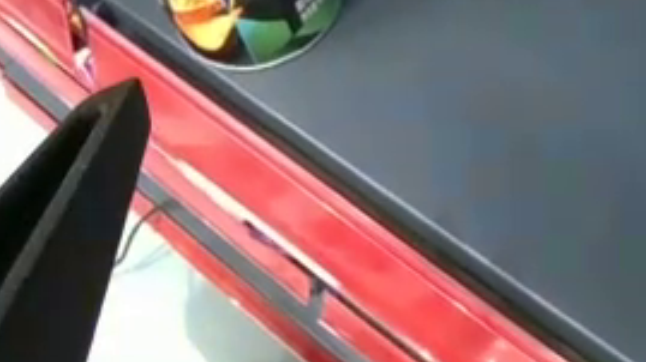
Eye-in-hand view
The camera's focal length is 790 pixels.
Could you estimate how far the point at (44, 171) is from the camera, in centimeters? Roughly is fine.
~10 cm
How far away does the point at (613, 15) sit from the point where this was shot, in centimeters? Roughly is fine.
~27 cm
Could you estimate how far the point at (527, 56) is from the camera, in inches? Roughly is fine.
~10 in
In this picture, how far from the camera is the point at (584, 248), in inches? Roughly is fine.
~9 in
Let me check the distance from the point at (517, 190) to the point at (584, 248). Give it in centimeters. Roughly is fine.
~3 cm
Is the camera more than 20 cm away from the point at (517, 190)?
yes
